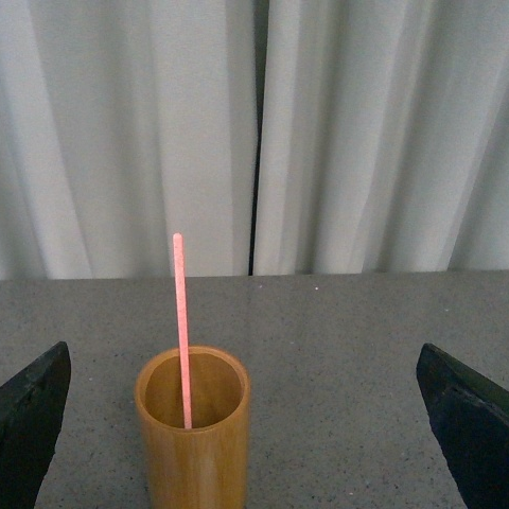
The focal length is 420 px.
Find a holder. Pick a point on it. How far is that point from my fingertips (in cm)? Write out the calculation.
Where the fingertips would meet: at (234, 354), depth: about 10.0 cm
Holder: at (192, 467), depth: about 27.2 cm
Forward = object depth - fingertip depth = 27.2 - 10.0 = 17.2 cm
Right of the fingertips: about -1.3 cm
Down from the fingertips: about 11.2 cm
Straight-line distance = sqrt(forward^2 + right^2 + down^2) = sqrt(17.2^2 + (-1.3)^2 + 11.2^2) = 20.6 cm
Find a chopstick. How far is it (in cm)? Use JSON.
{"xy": [181, 329], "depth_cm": 31.2}
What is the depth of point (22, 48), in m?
0.485
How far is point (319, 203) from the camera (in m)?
0.638
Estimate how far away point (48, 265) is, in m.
0.665
